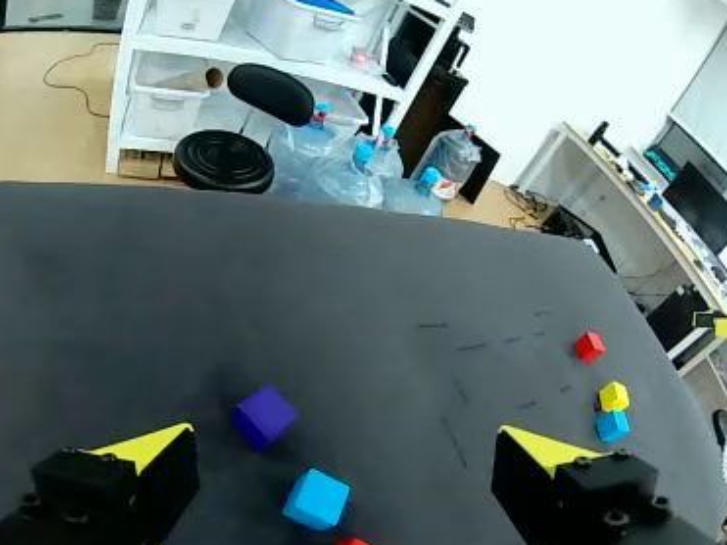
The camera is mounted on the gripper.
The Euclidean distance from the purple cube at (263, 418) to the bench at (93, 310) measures 158 millimeters.
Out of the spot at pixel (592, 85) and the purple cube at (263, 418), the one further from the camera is the spot at pixel (592, 85).
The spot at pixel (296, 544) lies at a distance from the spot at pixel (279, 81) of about 1187 millimeters.
